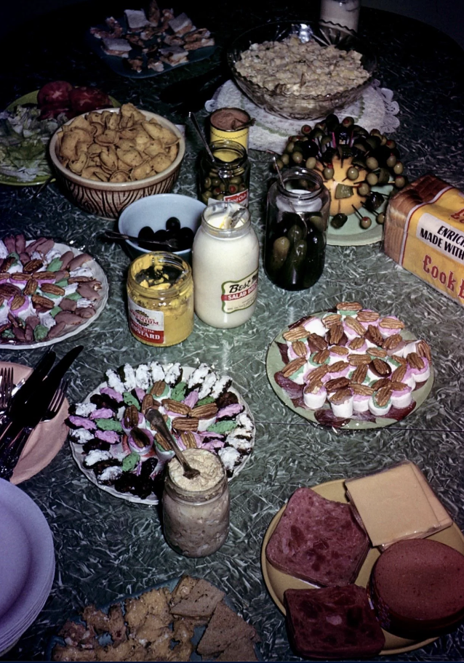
1. What's the range from the camera to the ceramic bowl of corn chip located at [116, 158] in meters?
1.75 m.
2. What's the depth to the olive studded cheese ball located at [348, 167] in meters?
1.75 m.
3. Give the depth of the round serving platter located at [310, 414] relative to the camera. (in meters)
1.52 m.
